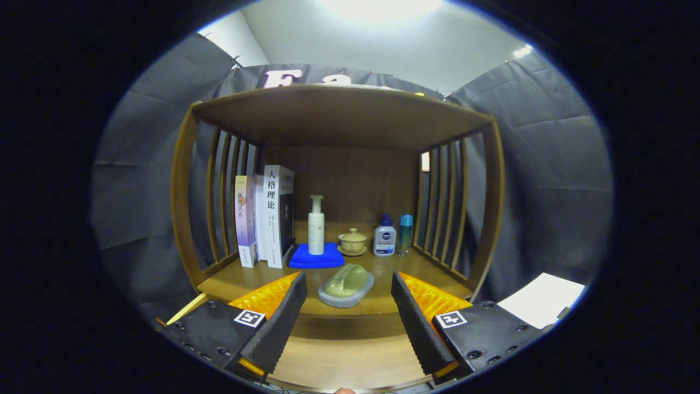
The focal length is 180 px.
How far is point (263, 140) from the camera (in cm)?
42.8
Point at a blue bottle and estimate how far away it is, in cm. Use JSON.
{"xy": [405, 234], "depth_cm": 48.4}
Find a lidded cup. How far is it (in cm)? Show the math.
Pixel: (353, 242)
Opposite edges: (339, 242), (367, 242)
Span in the image = 367 - 339 = 28 px
True span ≈ 7.5 cm
Depth = focal length * true span / span in the image = 180 * 7.5 / 28 = 48.2 cm
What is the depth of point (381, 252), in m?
0.480
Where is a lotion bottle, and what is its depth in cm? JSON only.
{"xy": [384, 238], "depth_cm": 47.5}
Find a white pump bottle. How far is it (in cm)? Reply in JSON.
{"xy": [316, 227], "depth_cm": 44.3}
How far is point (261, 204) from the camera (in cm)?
36.9
